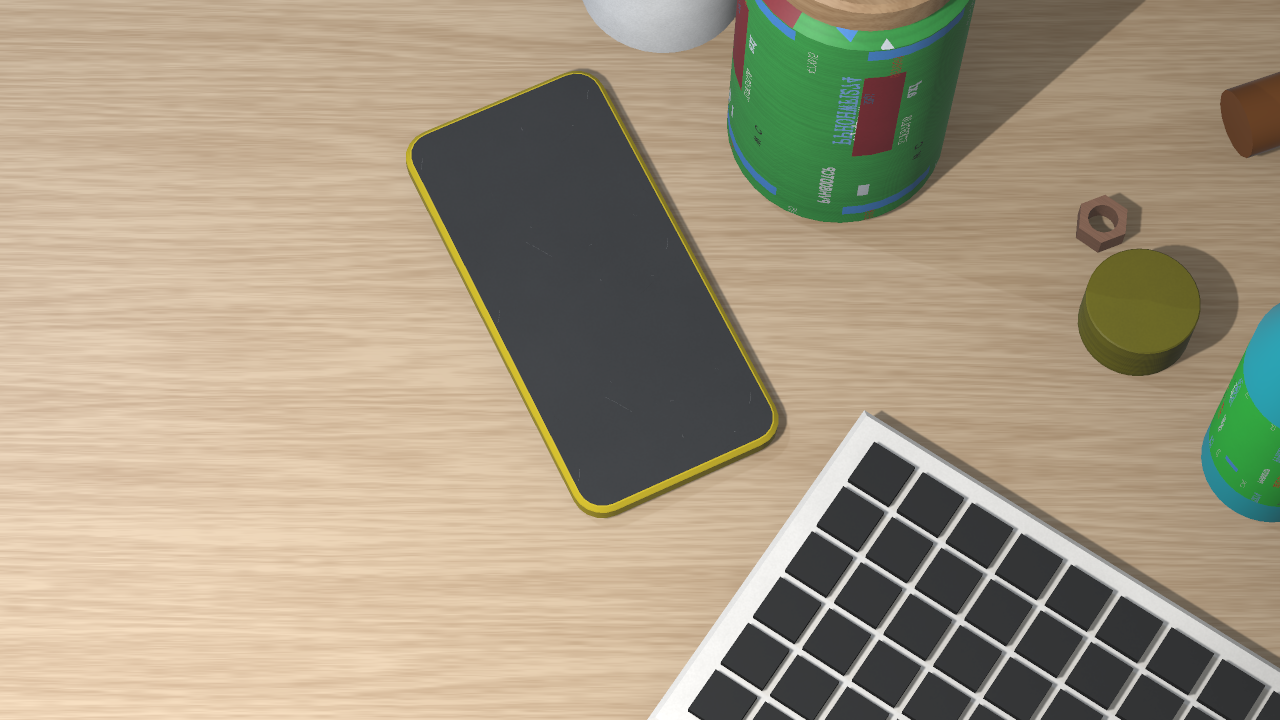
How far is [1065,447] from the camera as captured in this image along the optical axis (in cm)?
107.4

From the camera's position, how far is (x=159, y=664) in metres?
1.04

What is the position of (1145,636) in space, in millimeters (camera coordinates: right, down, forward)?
(163, 89, 1031)

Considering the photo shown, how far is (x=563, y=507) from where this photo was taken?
1063 millimetres

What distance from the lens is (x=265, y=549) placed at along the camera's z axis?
105.6 centimetres

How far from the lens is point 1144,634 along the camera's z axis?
40.58 inches

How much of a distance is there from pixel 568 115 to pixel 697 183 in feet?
0.17

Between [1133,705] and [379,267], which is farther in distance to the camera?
[379,267]

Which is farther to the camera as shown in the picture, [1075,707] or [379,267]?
[379,267]

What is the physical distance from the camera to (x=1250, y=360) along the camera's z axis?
0.99 meters

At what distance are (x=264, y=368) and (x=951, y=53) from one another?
0.841 feet

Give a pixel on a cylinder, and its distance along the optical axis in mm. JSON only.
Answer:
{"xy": [1138, 312], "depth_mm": 1071}

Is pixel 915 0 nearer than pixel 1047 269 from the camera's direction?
Yes

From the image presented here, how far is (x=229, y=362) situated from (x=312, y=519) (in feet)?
0.21

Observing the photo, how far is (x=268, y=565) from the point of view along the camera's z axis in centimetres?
105.4

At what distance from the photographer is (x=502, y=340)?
1077 millimetres

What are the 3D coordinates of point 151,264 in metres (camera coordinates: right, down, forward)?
(-0.168, -0.033, 1.095)

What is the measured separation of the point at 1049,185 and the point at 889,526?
5.79 inches
